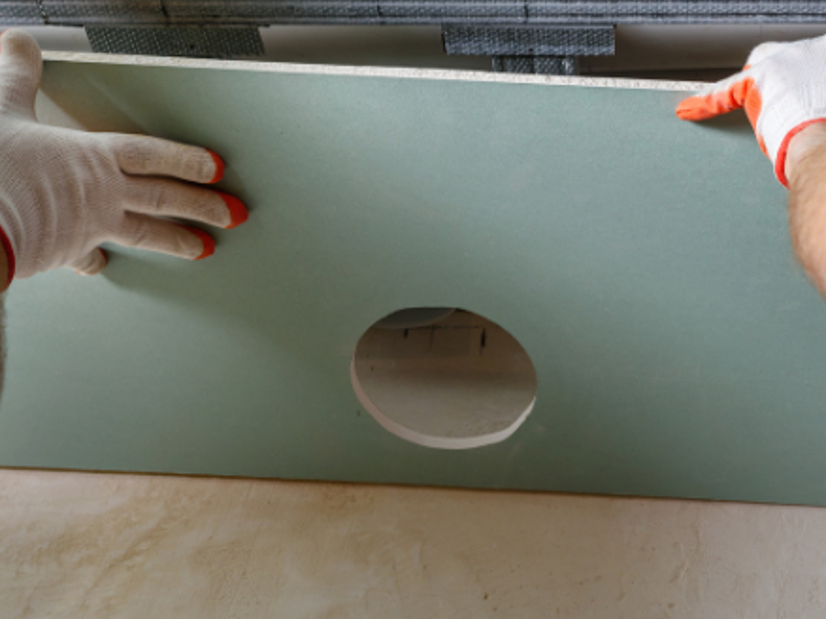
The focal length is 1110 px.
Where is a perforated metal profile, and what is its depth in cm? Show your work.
Location: (178, 40)
Opposite edges: (87, 38), (263, 44)
Size in the image = sqrt((263 - 87)^2 + (44 - 38)^2) = 176 px
Physical size ≈ 11.9 cm
Distance from the camera = focal length * physical size / size in the image = 1110 * 11.9 / 176 = 75.1 cm
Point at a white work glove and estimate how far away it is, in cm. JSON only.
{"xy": [70, 178], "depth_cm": 70.1}
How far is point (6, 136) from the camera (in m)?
0.674
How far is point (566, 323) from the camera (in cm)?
83.1
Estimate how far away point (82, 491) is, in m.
1.034
